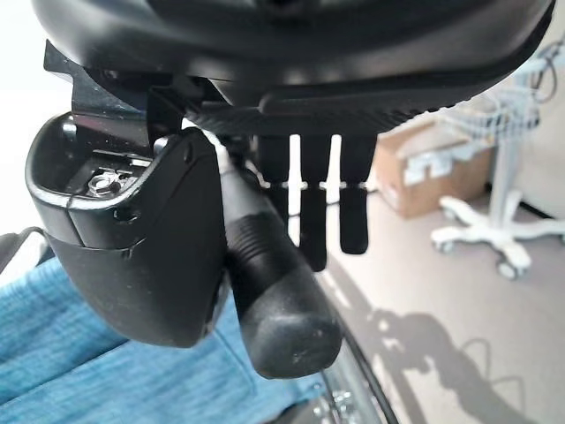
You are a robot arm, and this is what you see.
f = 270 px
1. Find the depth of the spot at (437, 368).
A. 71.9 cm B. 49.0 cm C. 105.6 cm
A
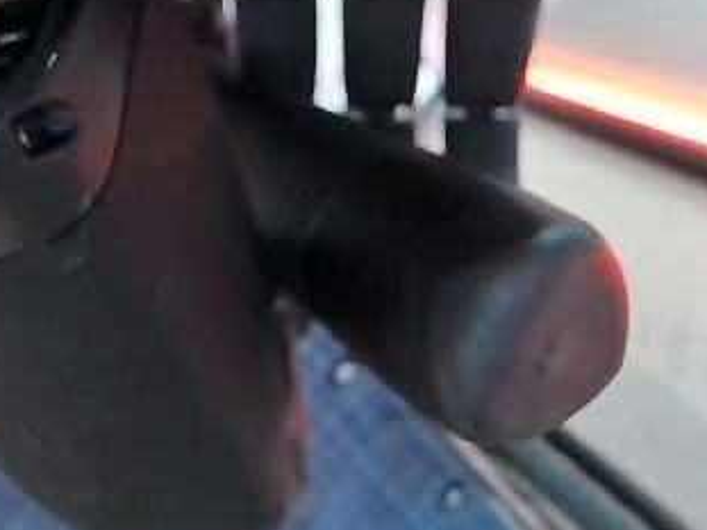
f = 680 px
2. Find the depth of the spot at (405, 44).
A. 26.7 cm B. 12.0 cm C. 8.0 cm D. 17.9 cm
B
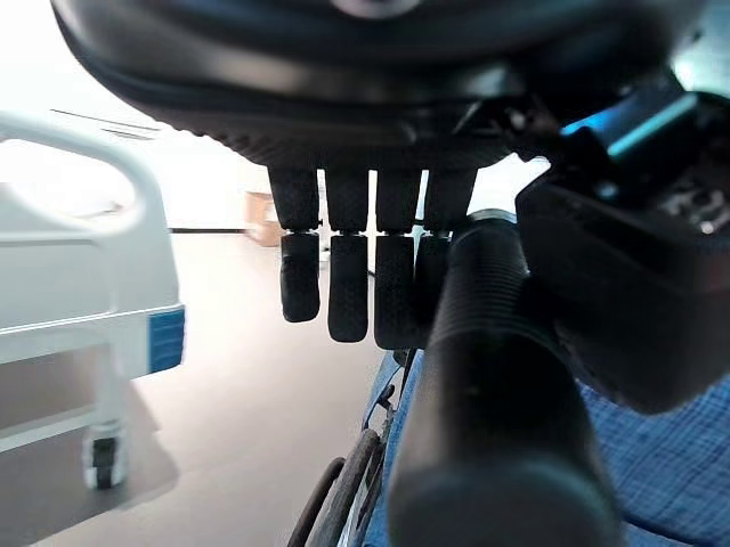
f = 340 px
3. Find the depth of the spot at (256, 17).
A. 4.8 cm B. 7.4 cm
A
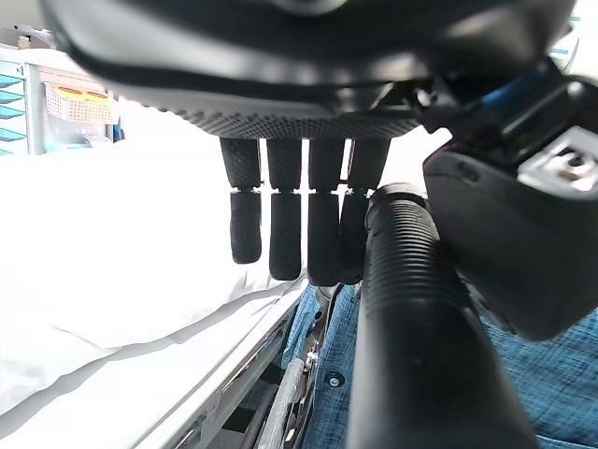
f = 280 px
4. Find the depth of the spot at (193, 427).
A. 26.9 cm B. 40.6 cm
A
